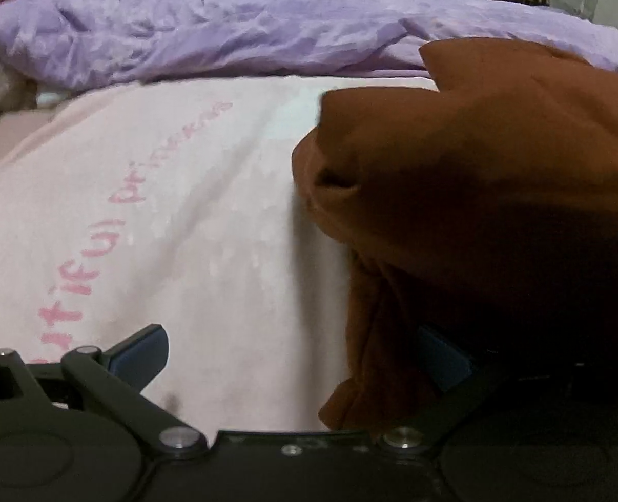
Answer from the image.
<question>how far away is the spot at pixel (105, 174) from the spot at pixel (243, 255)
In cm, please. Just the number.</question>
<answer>18.1</answer>
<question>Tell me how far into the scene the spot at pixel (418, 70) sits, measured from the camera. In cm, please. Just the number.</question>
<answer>48.1</answer>
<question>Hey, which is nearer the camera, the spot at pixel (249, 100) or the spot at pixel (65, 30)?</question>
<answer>spot at pixel (249, 100)</answer>
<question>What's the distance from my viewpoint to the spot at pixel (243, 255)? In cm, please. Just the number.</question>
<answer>23.2</answer>
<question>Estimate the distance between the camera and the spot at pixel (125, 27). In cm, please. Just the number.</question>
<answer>56.7</answer>
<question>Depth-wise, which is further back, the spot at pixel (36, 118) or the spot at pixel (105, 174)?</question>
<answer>spot at pixel (36, 118)</answer>
